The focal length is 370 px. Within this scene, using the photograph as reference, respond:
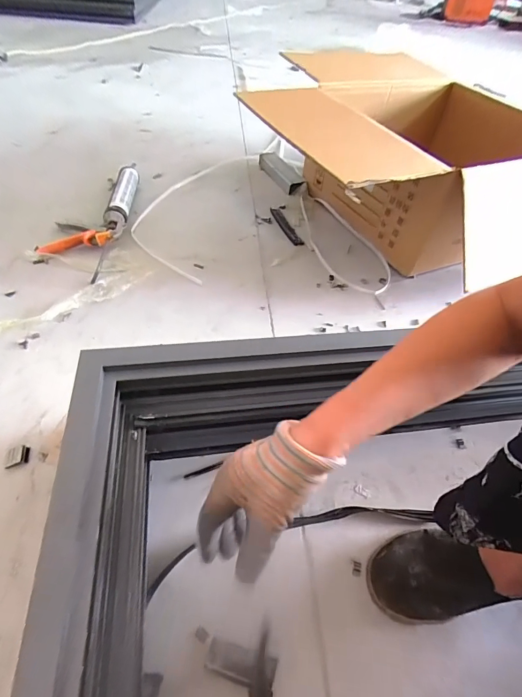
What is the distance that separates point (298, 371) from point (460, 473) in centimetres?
36.7

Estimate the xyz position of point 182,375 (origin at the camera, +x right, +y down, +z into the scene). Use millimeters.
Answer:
(-84, 29, 392)

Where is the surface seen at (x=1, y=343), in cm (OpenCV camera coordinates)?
(-47.9, -0.9, 68.3)

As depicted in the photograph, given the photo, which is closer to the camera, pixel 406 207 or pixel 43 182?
pixel 406 207

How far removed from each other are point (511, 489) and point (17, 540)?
21.66 inches

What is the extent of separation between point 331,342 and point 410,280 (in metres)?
0.574

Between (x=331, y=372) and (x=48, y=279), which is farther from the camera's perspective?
(x=48, y=279)

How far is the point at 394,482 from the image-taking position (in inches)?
22.34

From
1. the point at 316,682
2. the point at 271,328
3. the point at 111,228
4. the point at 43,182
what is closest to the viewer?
the point at 316,682

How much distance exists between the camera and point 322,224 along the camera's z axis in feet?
3.314

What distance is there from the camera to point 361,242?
3.166 ft

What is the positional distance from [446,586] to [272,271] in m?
0.660

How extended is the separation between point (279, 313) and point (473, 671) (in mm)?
616

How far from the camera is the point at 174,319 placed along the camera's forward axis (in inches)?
29.85

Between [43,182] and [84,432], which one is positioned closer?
[84,432]

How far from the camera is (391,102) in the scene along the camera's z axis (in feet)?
3.573

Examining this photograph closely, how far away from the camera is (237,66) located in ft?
6.528

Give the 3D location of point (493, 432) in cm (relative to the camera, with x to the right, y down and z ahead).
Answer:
(38.1, 13.7, 60.7)

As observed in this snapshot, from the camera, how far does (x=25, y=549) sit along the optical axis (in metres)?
0.467

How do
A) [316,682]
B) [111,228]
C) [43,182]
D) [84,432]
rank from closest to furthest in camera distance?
[84,432]
[316,682]
[111,228]
[43,182]

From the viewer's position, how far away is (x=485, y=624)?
18.19 inches

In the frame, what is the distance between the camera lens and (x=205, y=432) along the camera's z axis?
1.611 feet

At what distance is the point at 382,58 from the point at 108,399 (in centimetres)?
145.1
